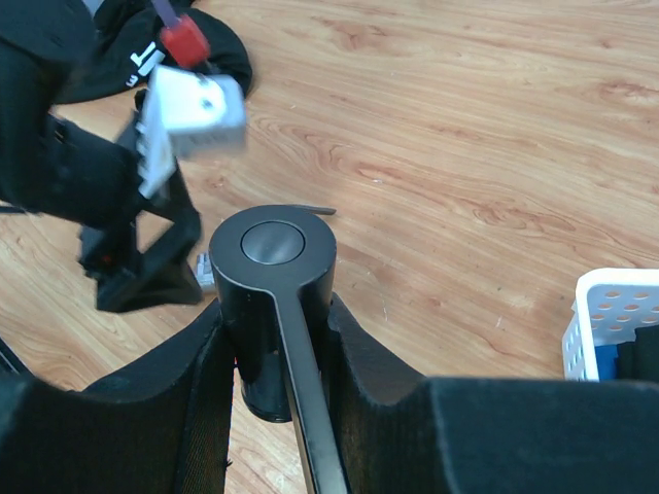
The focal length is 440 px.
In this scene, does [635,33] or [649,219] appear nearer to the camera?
[649,219]

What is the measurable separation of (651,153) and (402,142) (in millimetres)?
221

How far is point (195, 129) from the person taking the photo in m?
0.232

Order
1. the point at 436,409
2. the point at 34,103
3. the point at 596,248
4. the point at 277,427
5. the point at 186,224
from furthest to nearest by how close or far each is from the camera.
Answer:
the point at 596,248 > the point at 277,427 > the point at 186,224 > the point at 34,103 > the point at 436,409

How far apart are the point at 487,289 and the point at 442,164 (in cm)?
14.2

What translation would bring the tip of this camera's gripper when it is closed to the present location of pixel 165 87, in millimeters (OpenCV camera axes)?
(-72, -104, 81)

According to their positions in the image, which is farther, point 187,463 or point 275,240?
point 275,240

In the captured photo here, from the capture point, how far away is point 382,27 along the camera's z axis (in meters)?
0.587

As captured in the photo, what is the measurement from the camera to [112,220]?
262 mm

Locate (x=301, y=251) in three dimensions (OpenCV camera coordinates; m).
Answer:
(-0.007, 0.001, 0.101)

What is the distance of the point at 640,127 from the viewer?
42.7 cm

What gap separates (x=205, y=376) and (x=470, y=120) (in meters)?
0.455

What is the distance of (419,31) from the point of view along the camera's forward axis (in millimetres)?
567

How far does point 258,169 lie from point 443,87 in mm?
228

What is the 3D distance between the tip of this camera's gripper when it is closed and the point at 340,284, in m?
0.258

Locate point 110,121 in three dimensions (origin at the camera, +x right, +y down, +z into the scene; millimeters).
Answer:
(-313, -179, 609)

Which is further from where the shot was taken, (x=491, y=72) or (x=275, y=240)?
(x=491, y=72)

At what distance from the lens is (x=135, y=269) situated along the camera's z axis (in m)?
0.269

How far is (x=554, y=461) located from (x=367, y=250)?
387 millimetres

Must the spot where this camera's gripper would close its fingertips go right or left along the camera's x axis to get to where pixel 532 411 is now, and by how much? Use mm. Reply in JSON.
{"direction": "right", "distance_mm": 31}

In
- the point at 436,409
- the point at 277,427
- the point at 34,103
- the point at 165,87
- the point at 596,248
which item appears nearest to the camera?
the point at 436,409

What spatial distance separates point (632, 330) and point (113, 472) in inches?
13.59

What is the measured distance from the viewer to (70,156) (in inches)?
9.37

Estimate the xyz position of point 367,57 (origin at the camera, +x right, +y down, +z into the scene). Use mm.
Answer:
(47, -241, 563)

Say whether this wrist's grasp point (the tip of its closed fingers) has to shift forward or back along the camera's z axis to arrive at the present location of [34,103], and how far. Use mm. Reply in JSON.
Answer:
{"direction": "forward", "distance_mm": 37}

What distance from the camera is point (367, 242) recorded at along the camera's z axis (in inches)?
16.63

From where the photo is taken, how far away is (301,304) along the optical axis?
0.304 ft
